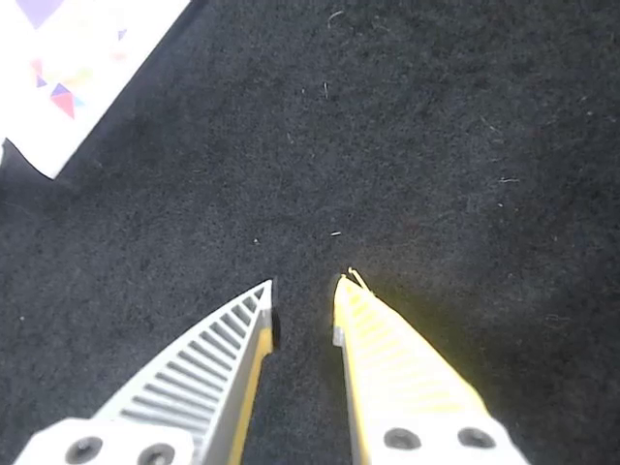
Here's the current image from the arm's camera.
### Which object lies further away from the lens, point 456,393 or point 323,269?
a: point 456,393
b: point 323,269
b: point 323,269

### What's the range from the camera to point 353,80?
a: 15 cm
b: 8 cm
a: 15 cm

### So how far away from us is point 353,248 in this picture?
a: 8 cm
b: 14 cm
b: 14 cm

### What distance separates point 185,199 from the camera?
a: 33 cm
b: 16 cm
b: 16 cm

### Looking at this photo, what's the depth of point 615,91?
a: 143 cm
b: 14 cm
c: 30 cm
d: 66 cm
b: 14 cm

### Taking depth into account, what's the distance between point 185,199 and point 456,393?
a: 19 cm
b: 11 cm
b: 11 cm

